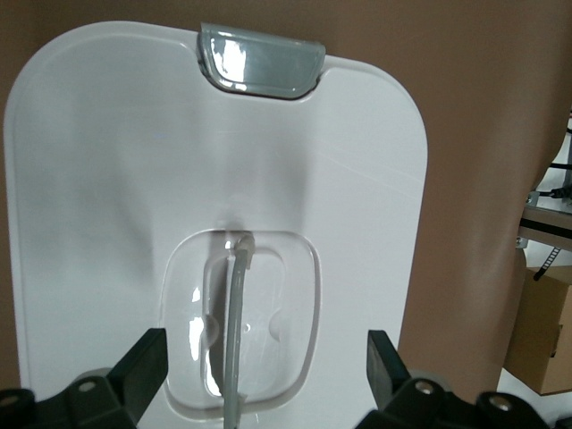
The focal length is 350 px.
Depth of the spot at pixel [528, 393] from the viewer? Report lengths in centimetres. Its depth is about 57.5 cm.
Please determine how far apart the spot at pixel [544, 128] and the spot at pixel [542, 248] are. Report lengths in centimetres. My estimate is 16.8 cm.
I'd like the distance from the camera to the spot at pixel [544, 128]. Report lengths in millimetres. Approximately 441 mm.
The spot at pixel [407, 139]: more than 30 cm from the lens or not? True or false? false
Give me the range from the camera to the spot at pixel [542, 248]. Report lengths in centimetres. Maybe 48.5 cm.
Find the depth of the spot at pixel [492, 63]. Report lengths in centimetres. Maybe 39.9 cm.
